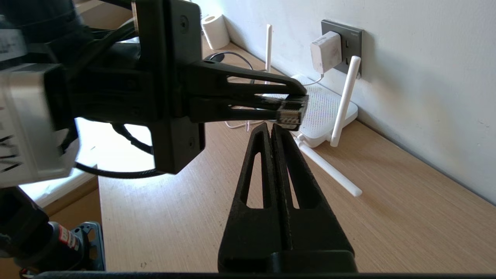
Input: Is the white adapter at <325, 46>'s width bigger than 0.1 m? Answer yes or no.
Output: no
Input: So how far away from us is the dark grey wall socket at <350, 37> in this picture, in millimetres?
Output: 395 mm
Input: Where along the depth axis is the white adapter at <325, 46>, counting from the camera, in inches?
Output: 16.5 in
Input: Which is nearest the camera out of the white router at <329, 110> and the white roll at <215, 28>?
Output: the white router
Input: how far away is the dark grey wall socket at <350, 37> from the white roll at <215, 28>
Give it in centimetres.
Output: 59.3 cm
